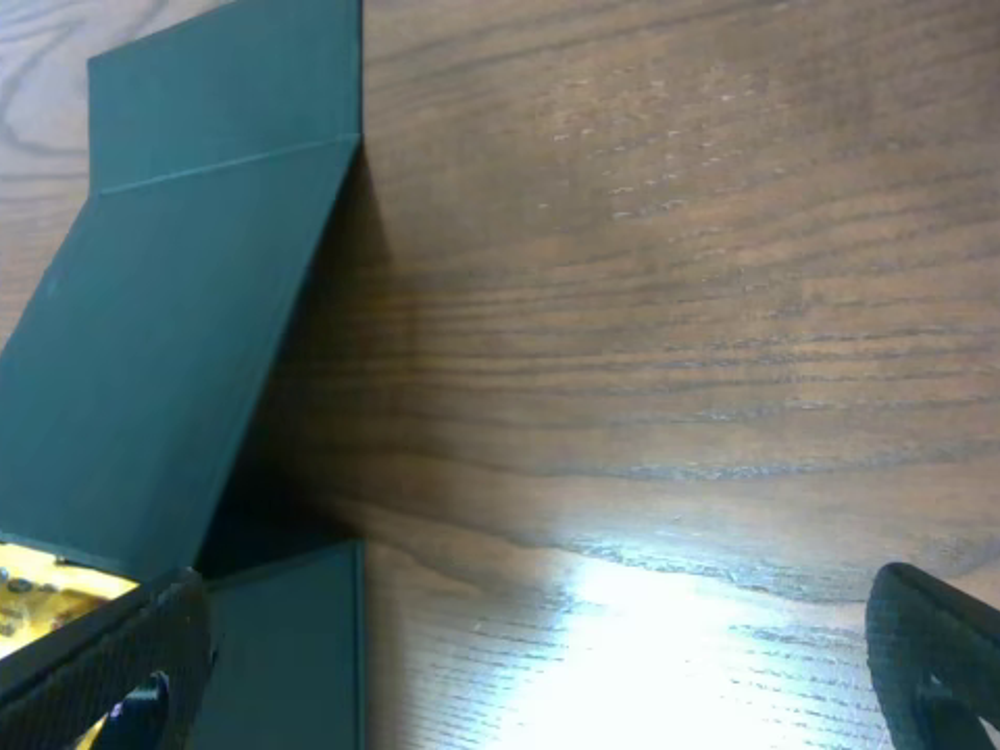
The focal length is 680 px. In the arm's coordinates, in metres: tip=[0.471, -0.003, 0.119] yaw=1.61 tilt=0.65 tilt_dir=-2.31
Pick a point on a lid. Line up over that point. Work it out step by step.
Lid: at (92, 446)
Spot straight below the gripper: (729, 489)
Error right in the image ≈ -0.231 m
Error up in the image ≈ 0.006 m
Image right, in the arm's axes = (cos(yaw), sin(yaw)) = (cos(1.61), sin(1.61)) = (-0.039, 0.999)
Image up, in the arm's axes = (-sin(yaw), cos(yaw)) = (-0.999, -0.039)
Move = error right × image right + error up × image up = -0.231 × (-0.039, 0.999) + 0.006 × (-0.999, -0.039) = (0.003, -0.231) m
Goal = tip + move = (0.471, -0.003) + (0.003, -0.231) = (0.474, -0.234) m
Distance to move = √(0.003² + (-0.231)²) = 0.231 m
Lined up to begin with (within 0.02 m)? 0.231 ≥ 0.02, so no
